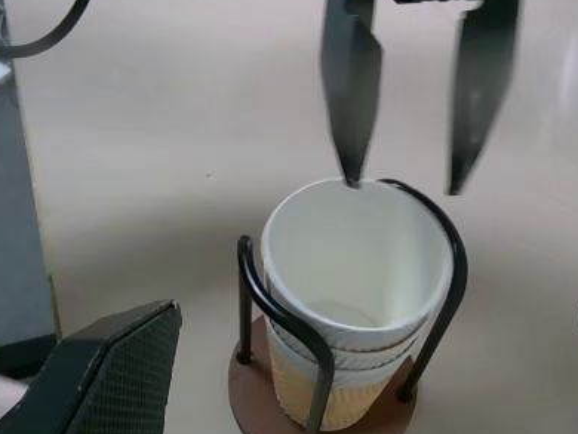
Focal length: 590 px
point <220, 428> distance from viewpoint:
31 centimeters.
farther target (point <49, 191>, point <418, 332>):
Point <49, 191>.
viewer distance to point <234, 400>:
31 centimeters.
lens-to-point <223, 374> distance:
33 centimeters.
